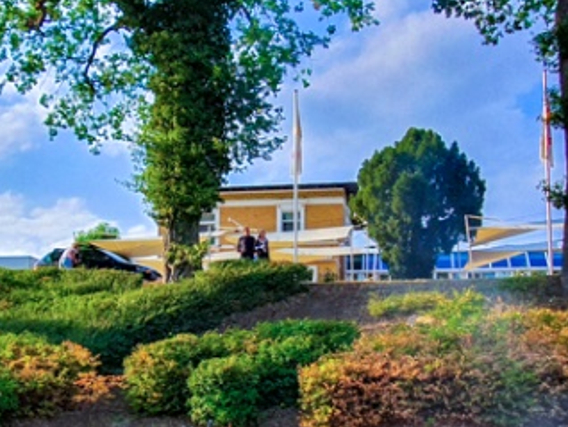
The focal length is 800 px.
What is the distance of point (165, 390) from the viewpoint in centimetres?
1172

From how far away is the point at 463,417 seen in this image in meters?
10.5

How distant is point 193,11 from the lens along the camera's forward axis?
1885 cm

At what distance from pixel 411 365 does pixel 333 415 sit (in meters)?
1.30

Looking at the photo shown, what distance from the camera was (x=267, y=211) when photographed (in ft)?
142

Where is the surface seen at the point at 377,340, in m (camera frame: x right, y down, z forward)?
(1.38, 1.91, 11.97)

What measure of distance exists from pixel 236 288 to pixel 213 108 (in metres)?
4.89

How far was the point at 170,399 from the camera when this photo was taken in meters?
11.7

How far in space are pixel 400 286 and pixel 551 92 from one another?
4804 mm

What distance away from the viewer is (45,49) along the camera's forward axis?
20.2 meters

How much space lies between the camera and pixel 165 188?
18.6 m

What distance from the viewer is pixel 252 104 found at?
19883mm

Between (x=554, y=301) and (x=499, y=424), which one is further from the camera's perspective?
(x=554, y=301)

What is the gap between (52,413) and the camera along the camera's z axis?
11.7 metres

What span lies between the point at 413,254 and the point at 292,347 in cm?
2228

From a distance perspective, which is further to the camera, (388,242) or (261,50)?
(388,242)

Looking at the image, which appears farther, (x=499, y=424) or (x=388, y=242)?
(x=388, y=242)

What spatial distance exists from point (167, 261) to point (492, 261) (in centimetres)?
1231

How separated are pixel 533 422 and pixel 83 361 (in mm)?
7024

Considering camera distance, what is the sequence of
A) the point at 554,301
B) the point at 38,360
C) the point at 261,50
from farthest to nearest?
the point at 261,50 → the point at 554,301 → the point at 38,360

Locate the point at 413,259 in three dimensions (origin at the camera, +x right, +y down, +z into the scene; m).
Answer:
(5.29, 2.01, 33.88)

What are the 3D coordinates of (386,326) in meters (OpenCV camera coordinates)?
(1.74, 1.95, 13.81)

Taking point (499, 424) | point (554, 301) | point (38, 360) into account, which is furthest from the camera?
point (554, 301)
